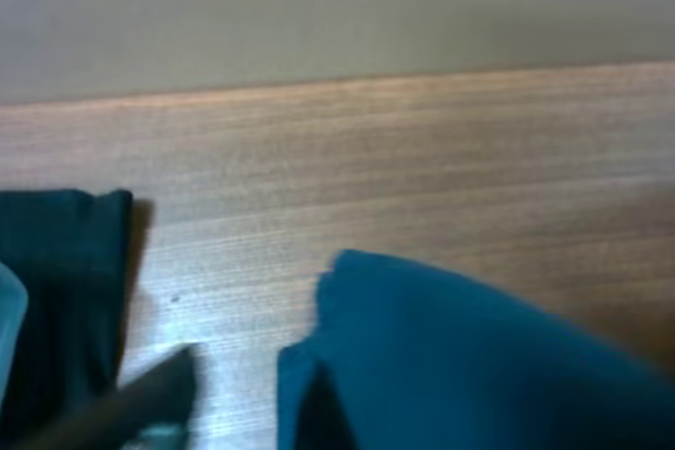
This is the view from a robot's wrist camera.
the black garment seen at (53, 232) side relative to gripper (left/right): left
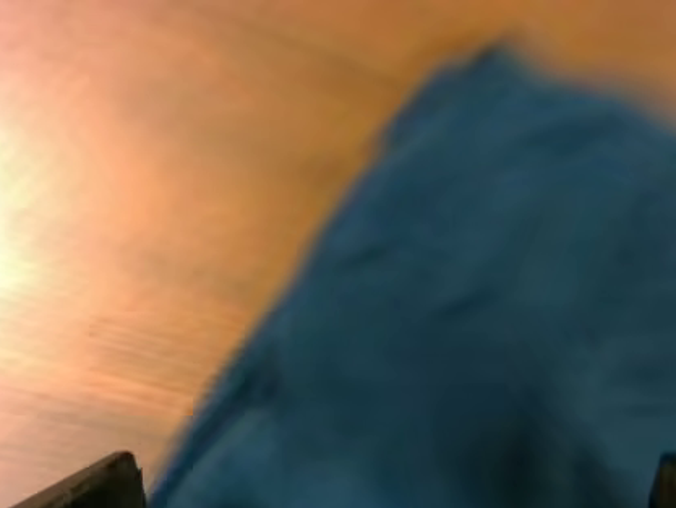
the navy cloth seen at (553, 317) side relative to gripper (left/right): right
